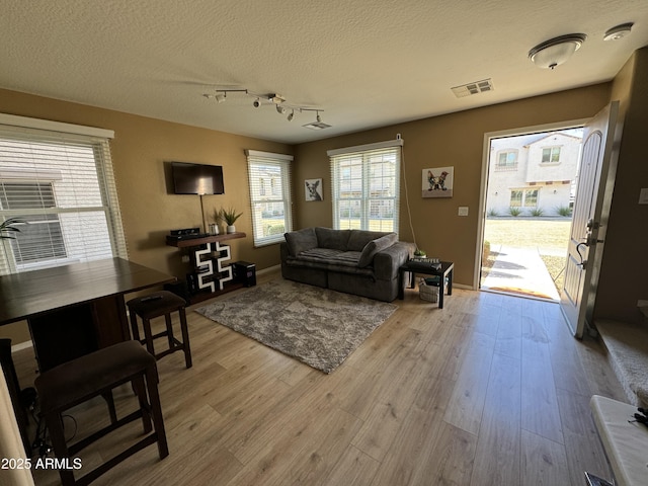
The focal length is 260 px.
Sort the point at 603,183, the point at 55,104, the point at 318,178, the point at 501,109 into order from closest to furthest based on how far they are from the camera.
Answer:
1. the point at 603,183
2. the point at 55,104
3. the point at 501,109
4. the point at 318,178

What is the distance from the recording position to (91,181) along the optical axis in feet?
10.0

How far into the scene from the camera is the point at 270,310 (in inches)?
131

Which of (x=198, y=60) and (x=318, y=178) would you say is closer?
(x=198, y=60)

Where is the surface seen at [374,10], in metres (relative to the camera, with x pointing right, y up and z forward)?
(0.31, 1.41, 1.59)

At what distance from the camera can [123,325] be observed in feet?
6.24

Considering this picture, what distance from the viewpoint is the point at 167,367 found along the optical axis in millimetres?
2291

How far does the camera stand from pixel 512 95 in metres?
3.07

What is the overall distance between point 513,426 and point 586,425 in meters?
0.43

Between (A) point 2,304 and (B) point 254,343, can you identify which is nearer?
(A) point 2,304

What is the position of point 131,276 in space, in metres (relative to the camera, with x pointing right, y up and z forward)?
(-1.43, -0.25, 1.93)

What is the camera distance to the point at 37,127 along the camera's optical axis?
8.55ft

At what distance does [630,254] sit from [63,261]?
5.75 m

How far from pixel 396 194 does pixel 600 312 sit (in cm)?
276

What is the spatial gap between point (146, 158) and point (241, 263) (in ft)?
6.51

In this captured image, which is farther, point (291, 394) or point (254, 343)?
point (254, 343)

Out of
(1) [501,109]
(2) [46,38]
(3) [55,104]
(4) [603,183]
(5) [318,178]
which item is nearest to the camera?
(2) [46,38]

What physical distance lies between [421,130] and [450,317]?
2.72m

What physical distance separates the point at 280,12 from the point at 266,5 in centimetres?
10

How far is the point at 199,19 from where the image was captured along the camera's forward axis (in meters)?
1.61

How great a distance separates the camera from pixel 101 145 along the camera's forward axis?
306 centimetres

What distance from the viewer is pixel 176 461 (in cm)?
148

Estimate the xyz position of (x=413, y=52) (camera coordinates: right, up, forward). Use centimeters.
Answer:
(70, 149, 204)
